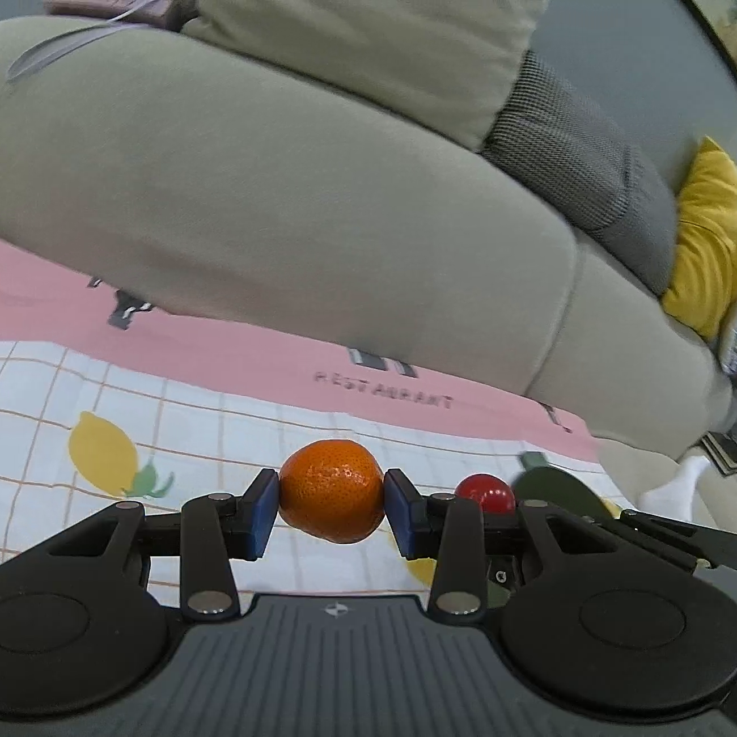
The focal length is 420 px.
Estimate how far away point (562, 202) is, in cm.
53.2
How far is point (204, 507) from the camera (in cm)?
9.7
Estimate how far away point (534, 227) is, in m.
0.51
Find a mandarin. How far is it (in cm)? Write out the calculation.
Pixel: (331, 482)
Opposite edges: (331, 439), (331, 541)
Size in pixels = 541 − 439 = 102 px
True size ≈ 3.8 cm
Distance from the camera = focal length × true size / size in pixels = 420 × 3.8 / 102 = 15.6 cm
